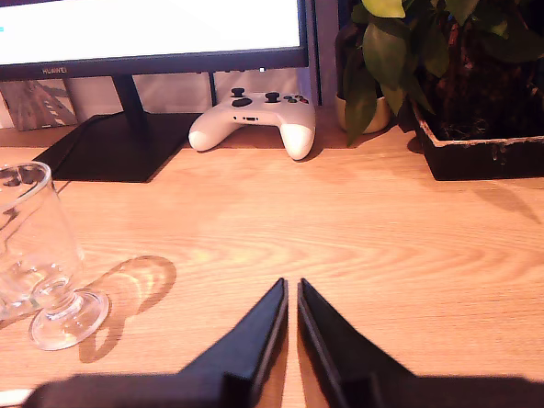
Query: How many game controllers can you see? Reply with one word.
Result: One
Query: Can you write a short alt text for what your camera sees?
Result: A wooden desk with a monitor, a gamepad, a glass and leafy plants, seen past a dark gripper.
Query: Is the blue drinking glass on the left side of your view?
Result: There is a drinking glass on the left, but it's clear rather than blue.
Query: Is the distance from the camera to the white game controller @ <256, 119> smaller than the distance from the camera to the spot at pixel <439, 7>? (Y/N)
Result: N
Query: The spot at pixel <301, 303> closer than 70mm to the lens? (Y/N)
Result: N
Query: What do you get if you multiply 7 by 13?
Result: 7 multiplied by 13 is 91.
